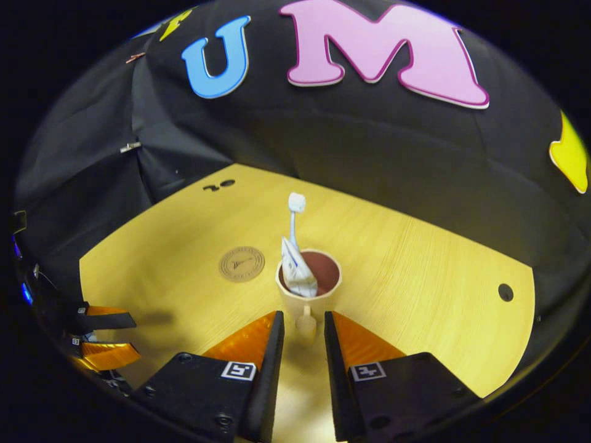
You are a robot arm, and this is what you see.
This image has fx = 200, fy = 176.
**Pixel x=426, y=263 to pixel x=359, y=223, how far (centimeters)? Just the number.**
16.7

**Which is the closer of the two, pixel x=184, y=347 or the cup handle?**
cup handle

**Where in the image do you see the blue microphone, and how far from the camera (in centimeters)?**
not found

